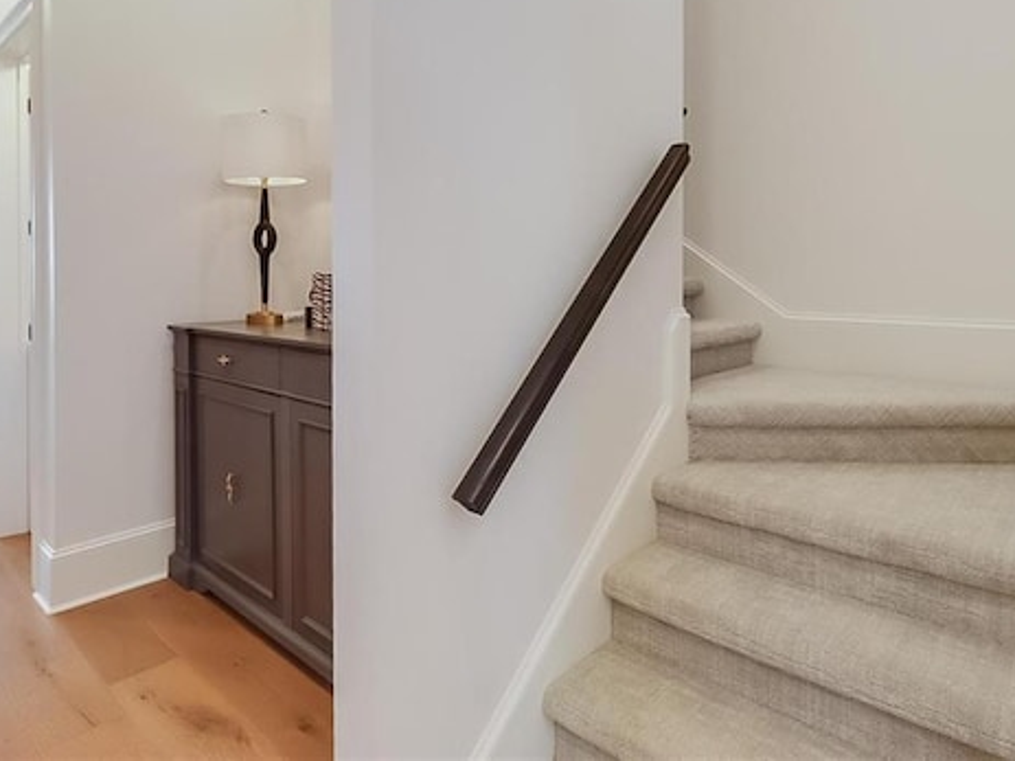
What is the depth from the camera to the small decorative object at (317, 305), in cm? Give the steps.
Opposite edges: (319, 271), (319, 330)
True span across the line of sight ≈ 21.0 cm
Apparent span = 330 - 271 = 59 px
Focal length ≈ 680 px
Distance from the camera = focal length * true span / apparent span = 680 * 21.0 / 59 = 242.0 cm
